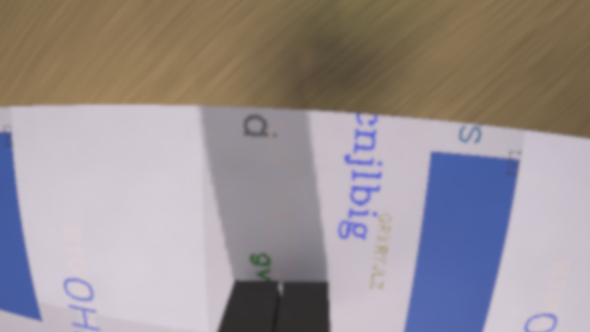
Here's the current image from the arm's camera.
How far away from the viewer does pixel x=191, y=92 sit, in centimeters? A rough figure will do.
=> 11
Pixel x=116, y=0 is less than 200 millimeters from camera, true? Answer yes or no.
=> yes
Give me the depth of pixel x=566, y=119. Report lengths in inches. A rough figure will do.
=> 4
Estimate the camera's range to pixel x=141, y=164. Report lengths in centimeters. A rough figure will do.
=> 11
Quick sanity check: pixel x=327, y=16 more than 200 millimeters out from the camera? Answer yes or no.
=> no
